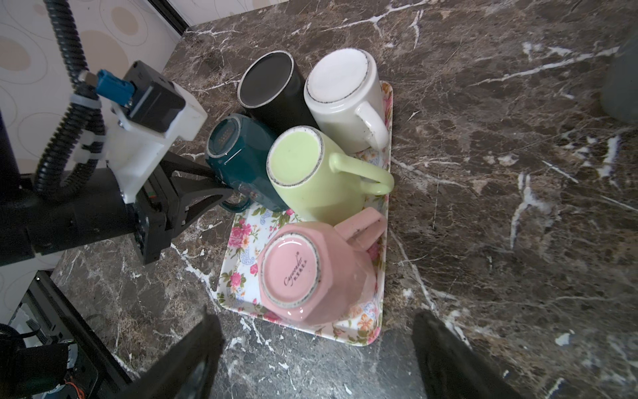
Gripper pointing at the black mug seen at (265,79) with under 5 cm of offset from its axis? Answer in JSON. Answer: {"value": false}
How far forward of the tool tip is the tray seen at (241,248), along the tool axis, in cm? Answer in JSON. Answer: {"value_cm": 19.1}
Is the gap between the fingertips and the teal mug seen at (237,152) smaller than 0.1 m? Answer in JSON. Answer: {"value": false}
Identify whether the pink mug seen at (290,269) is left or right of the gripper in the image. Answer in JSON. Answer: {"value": "left"}
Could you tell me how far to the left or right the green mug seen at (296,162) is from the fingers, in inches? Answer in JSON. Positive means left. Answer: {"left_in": 0.8}
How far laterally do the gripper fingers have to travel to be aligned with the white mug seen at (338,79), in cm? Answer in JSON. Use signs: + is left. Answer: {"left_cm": -2.0}
